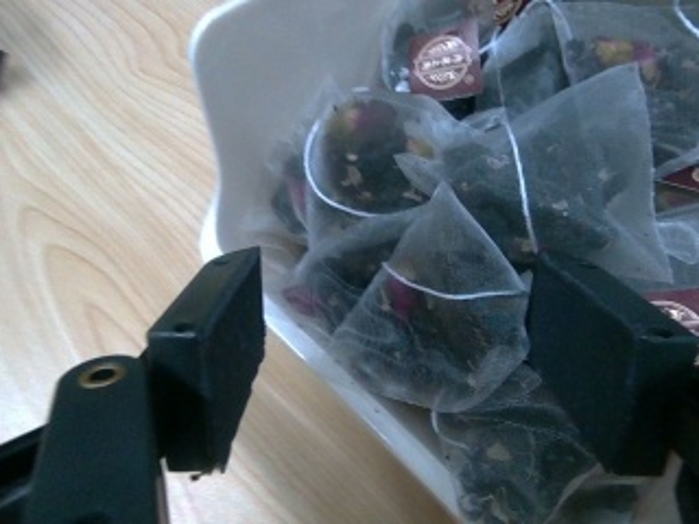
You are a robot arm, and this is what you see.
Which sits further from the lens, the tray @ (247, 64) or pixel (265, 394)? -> The more distant is pixel (265, 394).
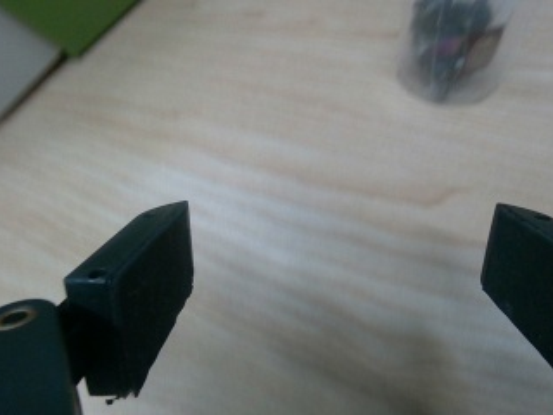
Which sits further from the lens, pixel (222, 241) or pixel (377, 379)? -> The more distant is pixel (222, 241).
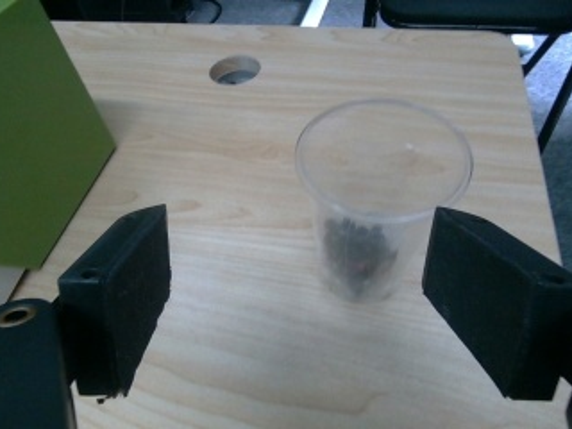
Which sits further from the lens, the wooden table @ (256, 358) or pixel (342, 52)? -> The more distant is pixel (342, 52).
